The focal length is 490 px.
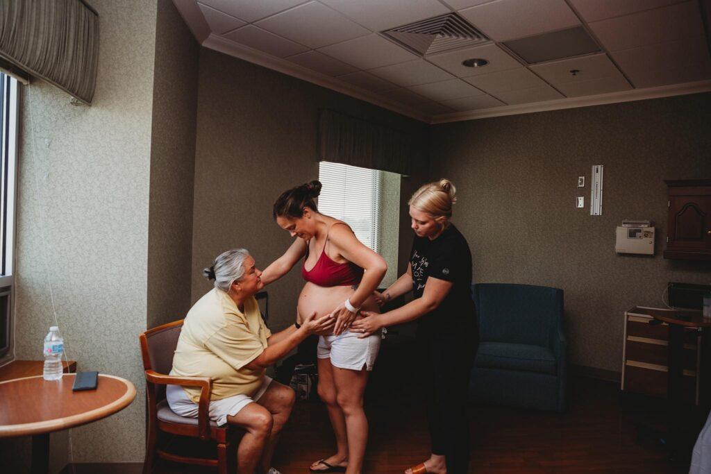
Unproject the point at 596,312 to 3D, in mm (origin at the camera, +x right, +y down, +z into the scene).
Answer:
(2377, 746, 4828)

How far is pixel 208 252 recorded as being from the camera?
3.60m

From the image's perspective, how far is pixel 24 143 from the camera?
2.48 m

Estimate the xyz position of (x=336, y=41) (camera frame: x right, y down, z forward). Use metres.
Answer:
(-0.14, -1.43, 3.59)

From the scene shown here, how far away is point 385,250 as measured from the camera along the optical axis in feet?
18.5

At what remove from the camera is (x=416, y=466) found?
2814 millimetres

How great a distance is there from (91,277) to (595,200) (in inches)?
174

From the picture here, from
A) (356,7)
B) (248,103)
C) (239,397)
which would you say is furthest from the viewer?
(248,103)

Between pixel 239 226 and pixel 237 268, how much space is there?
157cm

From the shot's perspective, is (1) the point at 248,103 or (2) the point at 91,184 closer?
(2) the point at 91,184

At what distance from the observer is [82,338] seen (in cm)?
254

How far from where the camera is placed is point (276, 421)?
2.55 metres

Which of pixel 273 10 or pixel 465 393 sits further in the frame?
pixel 273 10

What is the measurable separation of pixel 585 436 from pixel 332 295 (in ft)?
7.43

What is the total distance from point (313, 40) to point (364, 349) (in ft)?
7.68

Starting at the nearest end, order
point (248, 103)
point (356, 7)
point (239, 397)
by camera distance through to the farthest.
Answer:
point (239, 397), point (356, 7), point (248, 103)

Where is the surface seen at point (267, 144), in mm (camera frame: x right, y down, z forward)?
(-723, -765, 4031)

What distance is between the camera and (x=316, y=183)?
101 inches

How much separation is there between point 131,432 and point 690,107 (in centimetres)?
503

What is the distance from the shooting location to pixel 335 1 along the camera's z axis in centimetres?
294

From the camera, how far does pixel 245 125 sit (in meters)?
3.84

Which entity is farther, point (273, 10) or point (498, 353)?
point (498, 353)

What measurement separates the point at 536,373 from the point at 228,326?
104 inches
